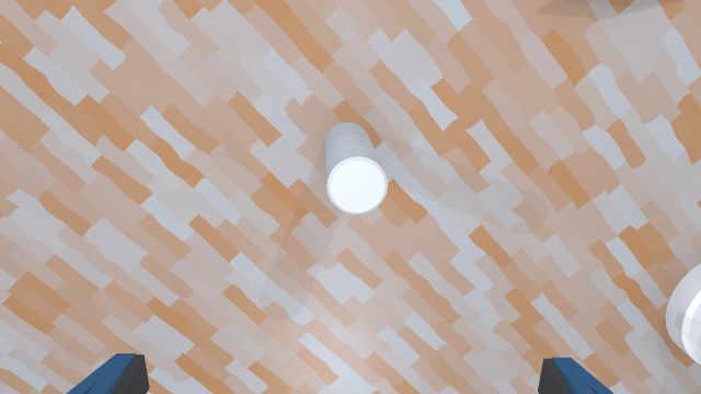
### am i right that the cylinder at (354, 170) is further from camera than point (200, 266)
no

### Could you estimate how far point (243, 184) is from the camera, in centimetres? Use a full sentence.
Relative to the camera, point (243, 184) sits at a depth of 30.4 cm.

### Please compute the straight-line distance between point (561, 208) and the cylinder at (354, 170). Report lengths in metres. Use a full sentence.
distance from point (561, 208) to the cylinder at (354, 170) is roughly 0.177 m

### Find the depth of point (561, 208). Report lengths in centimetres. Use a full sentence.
The z-distance from the camera to point (561, 208) is 32.2 cm.

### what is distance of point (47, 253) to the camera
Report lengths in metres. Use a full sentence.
In camera coordinates, point (47, 253) has a depth of 0.312 m.

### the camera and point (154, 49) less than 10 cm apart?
no

